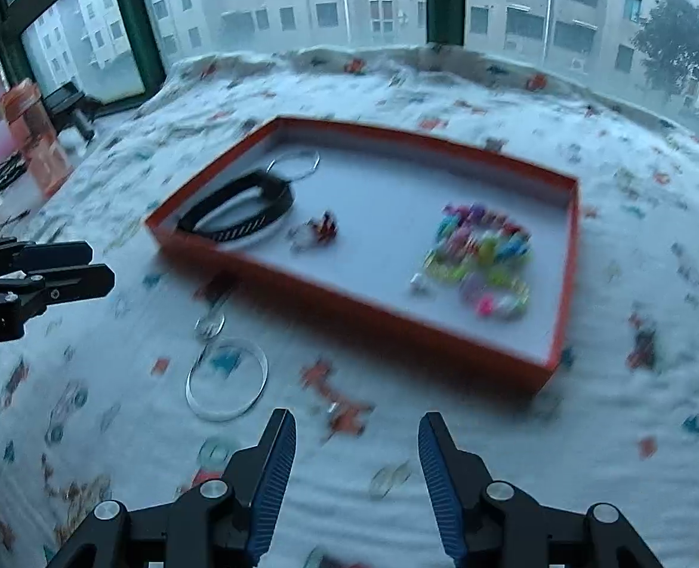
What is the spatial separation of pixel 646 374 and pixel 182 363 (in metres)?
0.286

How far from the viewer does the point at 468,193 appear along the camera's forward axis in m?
0.286

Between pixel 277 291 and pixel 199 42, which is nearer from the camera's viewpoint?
pixel 277 291

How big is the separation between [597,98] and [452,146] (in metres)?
0.350

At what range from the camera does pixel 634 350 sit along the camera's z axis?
0.177 m

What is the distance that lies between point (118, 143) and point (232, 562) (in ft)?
2.031

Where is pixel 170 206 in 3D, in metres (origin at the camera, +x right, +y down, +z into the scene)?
(-0.151, -0.068, 0.281)

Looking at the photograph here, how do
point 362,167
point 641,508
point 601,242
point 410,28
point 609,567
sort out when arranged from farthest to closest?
point 410,28
point 362,167
point 601,242
point 641,508
point 609,567

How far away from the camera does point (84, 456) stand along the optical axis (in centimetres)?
16.2

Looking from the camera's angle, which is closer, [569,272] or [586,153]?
[569,272]

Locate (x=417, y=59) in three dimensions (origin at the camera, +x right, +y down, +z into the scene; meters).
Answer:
(0.098, -0.335, 0.465)

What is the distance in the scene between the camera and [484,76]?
0.444 meters

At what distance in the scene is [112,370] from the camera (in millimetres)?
204

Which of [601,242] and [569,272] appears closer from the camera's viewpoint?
[569,272]

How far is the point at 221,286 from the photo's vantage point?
0.796 ft

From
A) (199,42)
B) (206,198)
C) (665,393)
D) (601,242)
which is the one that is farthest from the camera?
(199,42)

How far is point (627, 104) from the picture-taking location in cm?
39.1

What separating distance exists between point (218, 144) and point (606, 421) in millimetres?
455

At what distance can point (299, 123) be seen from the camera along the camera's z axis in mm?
356

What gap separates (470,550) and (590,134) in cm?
47.4

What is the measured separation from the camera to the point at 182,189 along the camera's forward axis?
11.33 inches

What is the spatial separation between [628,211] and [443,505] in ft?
1.085

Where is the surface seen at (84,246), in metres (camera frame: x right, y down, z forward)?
(-0.183, -0.031, 0.206)
